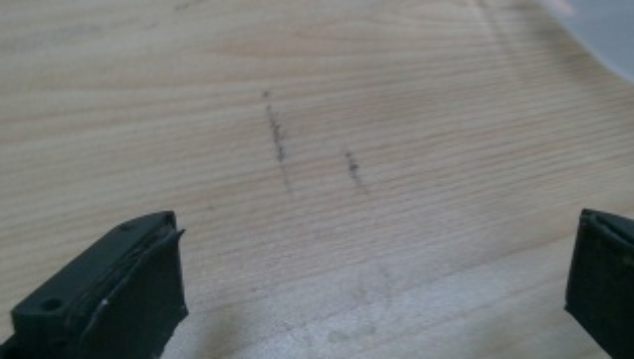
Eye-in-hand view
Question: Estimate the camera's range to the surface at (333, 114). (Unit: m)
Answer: It's about 0.15 m away.

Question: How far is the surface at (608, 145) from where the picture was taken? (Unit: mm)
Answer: It's about 144 mm away.

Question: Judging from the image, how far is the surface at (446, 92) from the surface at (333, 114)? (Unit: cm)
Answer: I'd say 4 cm.

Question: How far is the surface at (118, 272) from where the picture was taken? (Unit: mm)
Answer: Looks like 69 mm.

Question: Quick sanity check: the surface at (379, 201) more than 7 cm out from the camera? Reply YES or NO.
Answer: YES

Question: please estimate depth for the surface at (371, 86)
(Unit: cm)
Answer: Somewhere near 16 cm.

